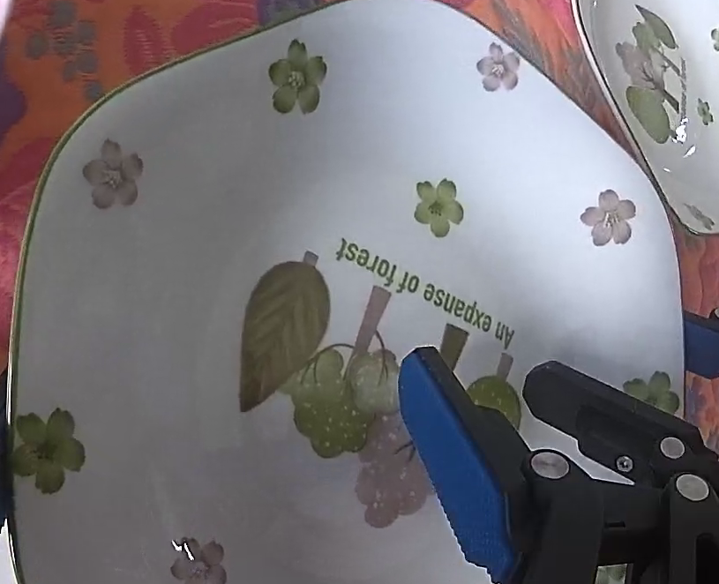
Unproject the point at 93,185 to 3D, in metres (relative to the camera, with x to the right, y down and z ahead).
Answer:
(-0.053, -0.021, 0.098)

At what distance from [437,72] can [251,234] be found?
66 mm

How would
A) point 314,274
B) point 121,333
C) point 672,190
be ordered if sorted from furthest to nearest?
point 672,190, point 314,274, point 121,333

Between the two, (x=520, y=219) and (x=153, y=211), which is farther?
(x=520, y=219)

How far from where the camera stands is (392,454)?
14.6 centimetres

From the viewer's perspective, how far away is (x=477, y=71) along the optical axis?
0.456 feet

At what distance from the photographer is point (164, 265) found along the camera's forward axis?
118mm

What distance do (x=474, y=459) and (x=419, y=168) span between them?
87 millimetres

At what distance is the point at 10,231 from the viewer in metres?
0.147

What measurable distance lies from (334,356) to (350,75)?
2.89 inches

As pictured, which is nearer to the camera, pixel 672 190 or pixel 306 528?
pixel 306 528

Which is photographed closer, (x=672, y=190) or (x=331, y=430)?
(x=331, y=430)

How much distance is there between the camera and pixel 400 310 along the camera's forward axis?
0.492ft

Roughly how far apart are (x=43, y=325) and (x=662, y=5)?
0.379m

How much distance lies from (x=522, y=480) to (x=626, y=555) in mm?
26

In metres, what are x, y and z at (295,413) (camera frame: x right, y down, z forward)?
(-0.016, 0.033, 0.144)

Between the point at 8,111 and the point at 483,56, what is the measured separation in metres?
0.154

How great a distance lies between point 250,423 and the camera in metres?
0.140

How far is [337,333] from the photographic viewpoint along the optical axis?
0.145 metres

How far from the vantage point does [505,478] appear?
0.277 feet

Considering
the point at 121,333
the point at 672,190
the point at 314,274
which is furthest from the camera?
the point at 672,190

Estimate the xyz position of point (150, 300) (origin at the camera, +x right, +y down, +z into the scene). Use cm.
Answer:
(-4.7, 0.3, 11.6)

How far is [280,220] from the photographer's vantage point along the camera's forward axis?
0.453ft
